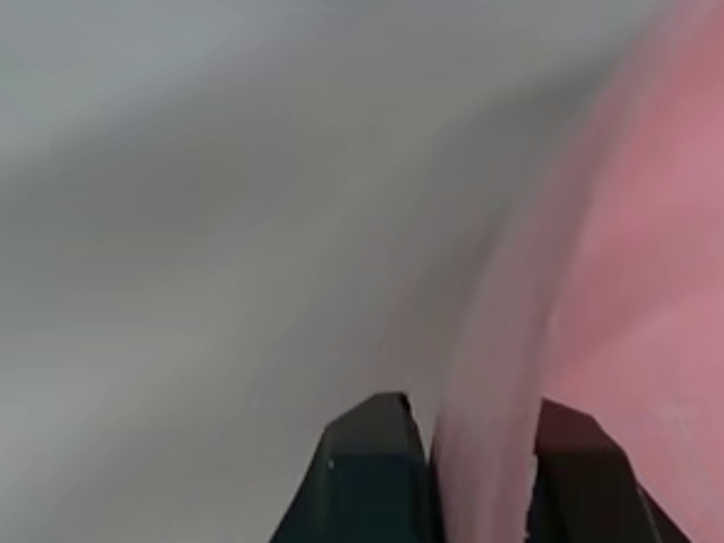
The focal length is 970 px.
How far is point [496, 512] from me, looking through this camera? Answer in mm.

The depth is 65mm.

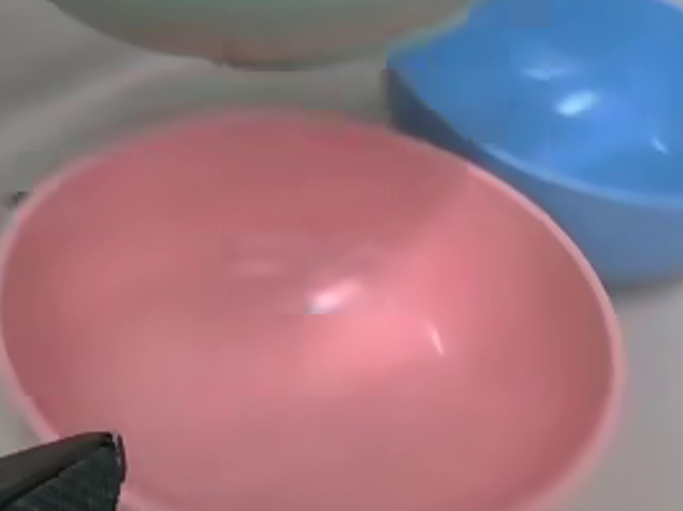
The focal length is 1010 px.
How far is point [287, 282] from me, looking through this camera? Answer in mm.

The depth is 268mm.

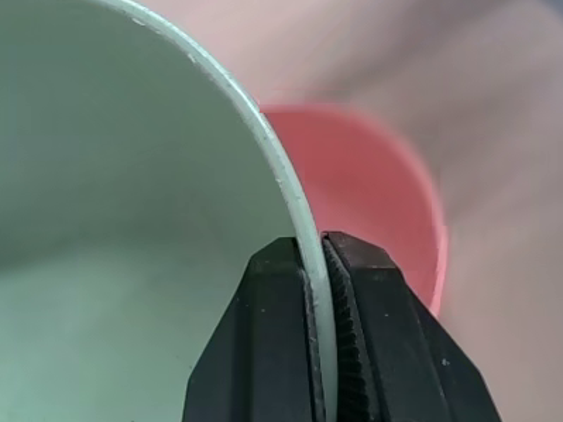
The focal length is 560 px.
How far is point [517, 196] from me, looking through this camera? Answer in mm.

The depth is 231mm.

